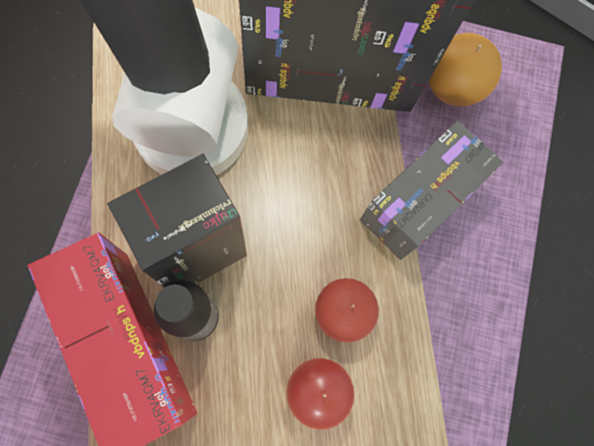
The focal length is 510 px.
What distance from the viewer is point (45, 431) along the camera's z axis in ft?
1.648

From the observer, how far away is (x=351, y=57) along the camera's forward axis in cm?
52.0

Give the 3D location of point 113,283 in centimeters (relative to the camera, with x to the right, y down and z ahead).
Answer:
(-16.0, 5.3, 44.4)

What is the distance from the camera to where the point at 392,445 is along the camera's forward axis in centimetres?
51.8

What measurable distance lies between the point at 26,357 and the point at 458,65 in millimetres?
548

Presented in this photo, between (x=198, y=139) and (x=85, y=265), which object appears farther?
(x=198, y=139)

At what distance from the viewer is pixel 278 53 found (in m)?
0.525

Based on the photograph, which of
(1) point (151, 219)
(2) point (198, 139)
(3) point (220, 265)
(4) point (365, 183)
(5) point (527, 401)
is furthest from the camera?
(5) point (527, 401)

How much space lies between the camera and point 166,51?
1.283ft

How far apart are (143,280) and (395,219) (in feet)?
0.891

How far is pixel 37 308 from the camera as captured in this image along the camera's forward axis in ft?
1.748

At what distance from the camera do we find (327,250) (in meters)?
0.566

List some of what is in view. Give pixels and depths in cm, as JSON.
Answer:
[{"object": "bottle", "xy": [186, 311], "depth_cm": 41.2}, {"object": "box", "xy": [111, 343], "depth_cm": 43.1}]

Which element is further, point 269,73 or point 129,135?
point 269,73

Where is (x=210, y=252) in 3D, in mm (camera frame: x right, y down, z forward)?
(-78, 27, 461)

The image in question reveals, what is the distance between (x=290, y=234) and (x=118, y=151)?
22.0cm

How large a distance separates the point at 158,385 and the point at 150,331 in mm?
64

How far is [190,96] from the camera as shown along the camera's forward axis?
0.451 meters
